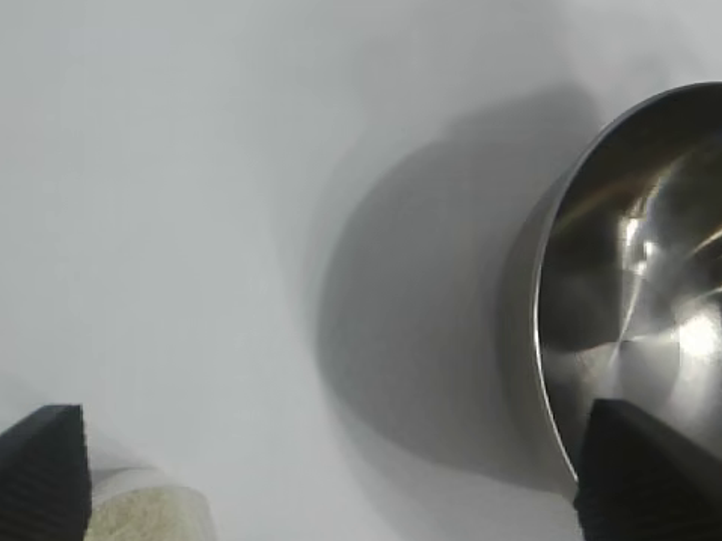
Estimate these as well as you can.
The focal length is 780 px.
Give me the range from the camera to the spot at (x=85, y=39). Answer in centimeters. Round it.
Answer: about 34 centimeters
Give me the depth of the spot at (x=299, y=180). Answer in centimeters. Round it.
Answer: about 35 centimeters
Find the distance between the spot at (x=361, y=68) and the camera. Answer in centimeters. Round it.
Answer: about 37 centimeters
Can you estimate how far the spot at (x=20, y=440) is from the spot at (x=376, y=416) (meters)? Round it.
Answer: about 0.25 meters
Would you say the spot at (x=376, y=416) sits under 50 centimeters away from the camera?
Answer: yes
